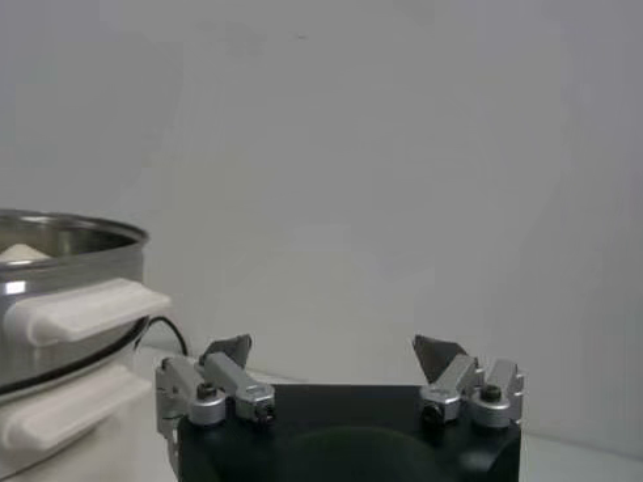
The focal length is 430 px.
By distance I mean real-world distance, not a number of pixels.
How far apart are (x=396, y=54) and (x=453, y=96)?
86 millimetres

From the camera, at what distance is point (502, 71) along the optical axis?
483mm

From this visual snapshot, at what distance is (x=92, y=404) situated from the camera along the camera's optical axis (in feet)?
0.848

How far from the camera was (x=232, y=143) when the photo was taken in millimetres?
607

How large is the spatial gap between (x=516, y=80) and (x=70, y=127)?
0.665 metres

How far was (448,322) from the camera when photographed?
0.533 metres

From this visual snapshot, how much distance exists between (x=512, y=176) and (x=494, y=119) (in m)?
0.067

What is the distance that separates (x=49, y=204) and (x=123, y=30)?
1.031ft

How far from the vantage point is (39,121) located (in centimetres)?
70.9

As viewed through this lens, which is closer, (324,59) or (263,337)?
(324,59)

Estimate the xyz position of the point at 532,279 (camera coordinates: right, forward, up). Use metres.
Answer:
(0.243, 0.497, -0.045)

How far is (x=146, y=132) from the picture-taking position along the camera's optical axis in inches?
25.65

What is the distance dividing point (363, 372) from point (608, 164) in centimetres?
37.8

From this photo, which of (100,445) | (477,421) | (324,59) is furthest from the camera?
(324,59)

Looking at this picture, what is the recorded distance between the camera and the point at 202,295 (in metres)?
0.641

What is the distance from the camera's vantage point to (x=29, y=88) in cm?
70.9

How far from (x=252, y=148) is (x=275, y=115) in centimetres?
5.7

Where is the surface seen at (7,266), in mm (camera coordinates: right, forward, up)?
(-167, 223, -14)

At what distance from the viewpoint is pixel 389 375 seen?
56.5cm

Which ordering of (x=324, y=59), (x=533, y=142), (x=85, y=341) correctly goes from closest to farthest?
(x=85, y=341), (x=533, y=142), (x=324, y=59)

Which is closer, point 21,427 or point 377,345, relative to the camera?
point 21,427

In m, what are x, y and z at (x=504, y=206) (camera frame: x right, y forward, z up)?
(0.211, 0.497, 0.040)
